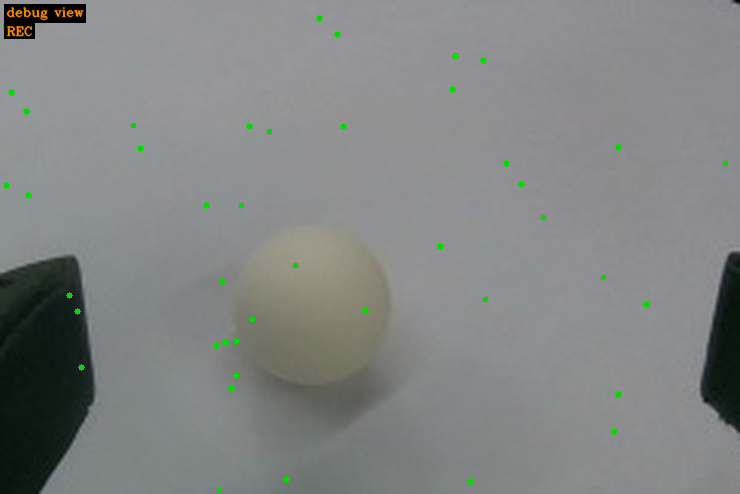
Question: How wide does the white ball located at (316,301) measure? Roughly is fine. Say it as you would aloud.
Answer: Four centimetres

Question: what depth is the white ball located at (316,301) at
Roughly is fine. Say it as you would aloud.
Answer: Fifteen centimetres

